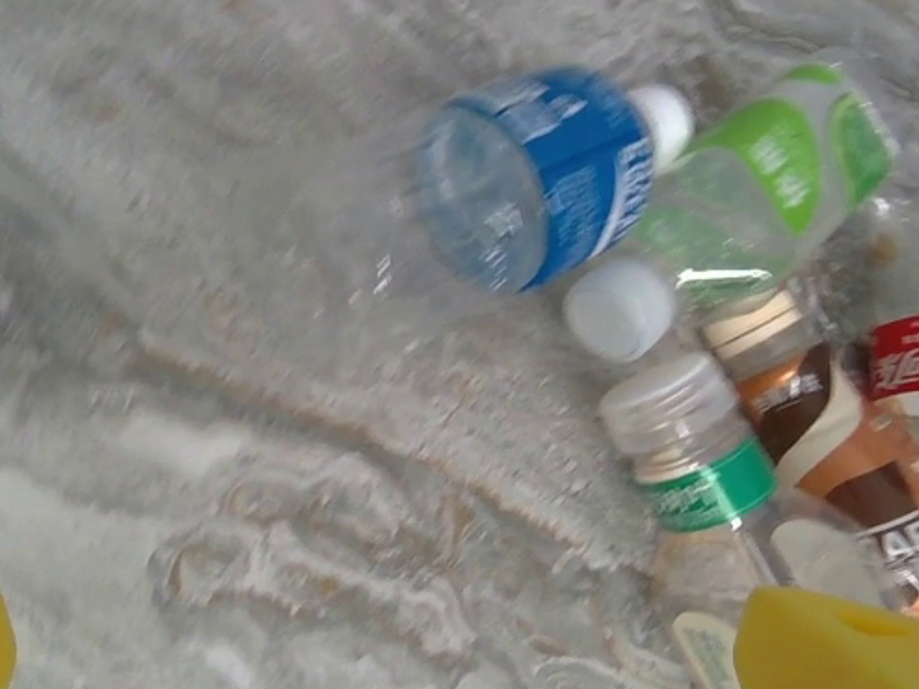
**Approaching the green-labelled bottle at (771, 175) to sweep it over to the blue-labelled bottle at (531, 185): come at it from the right or left, in camera terms?
A. right
B. left**
A

**Looking from the camera, should the label 'the green-labelled bottle at (771, 175) is on the right of the blue-labelled bottle at (531, 185)' be rejected?
A. no
B. yes**
A

